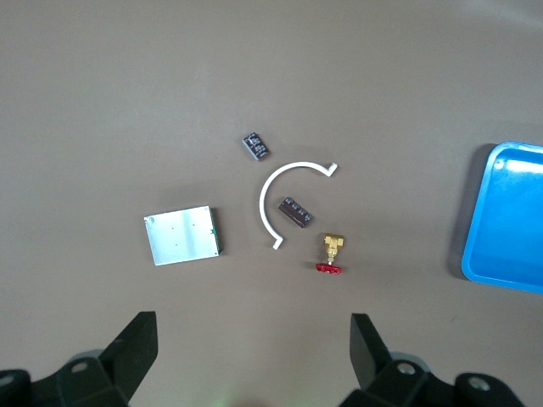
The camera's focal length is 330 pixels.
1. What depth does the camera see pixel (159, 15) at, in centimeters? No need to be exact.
62 cm
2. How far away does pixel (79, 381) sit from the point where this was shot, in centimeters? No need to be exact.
10 cm
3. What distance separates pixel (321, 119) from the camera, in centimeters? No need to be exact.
62 cm
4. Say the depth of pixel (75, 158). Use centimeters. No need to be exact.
66 cm
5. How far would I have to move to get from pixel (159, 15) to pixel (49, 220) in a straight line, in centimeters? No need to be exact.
47 cm
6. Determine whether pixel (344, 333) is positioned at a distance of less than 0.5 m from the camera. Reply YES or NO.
NO
